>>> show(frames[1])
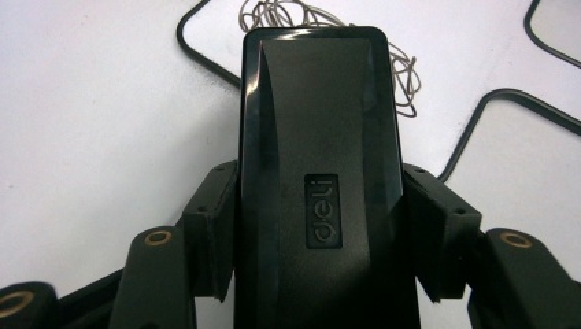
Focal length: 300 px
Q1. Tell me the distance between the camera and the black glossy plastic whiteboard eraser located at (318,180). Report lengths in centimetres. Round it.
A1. 8 cm.

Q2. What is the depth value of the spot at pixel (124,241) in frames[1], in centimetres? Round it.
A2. 13 cm.

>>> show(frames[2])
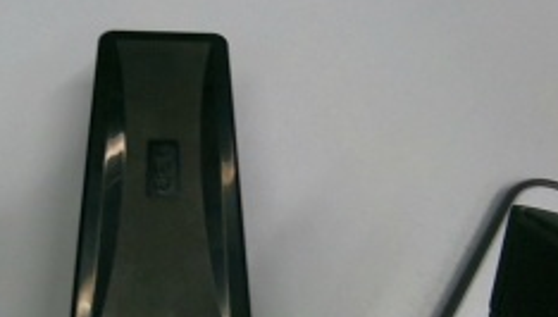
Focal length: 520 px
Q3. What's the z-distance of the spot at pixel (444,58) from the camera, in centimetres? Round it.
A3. 26 cm.

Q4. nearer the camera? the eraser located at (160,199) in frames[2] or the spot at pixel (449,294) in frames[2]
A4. The eraser located at (160,199) in frames[2].

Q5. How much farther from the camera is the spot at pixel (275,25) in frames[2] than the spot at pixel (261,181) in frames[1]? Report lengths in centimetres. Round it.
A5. 18 cm.

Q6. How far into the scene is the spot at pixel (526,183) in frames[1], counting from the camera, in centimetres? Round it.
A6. 14 cm.

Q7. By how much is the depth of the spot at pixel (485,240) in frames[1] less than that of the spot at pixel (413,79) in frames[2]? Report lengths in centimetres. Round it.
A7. 19 cm.

